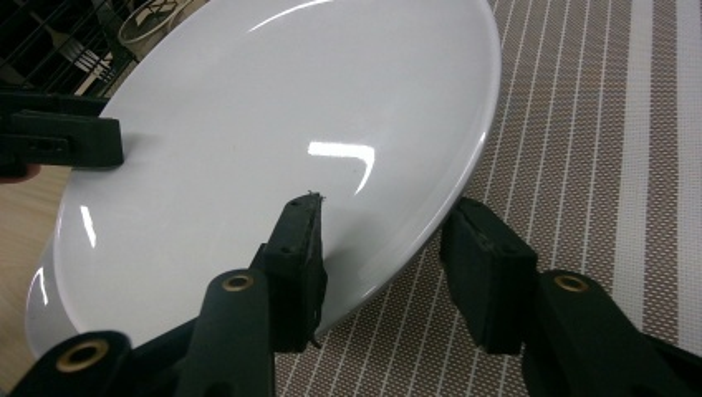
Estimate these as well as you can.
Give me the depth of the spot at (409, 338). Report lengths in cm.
It's 18.4 cm away.

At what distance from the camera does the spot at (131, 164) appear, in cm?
Close to 17.8 cm.

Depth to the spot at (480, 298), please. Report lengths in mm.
Estimated at 75 mm.

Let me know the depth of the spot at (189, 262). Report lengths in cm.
Close to 13.5 cm.

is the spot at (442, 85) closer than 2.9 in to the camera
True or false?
False

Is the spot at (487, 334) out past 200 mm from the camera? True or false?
False

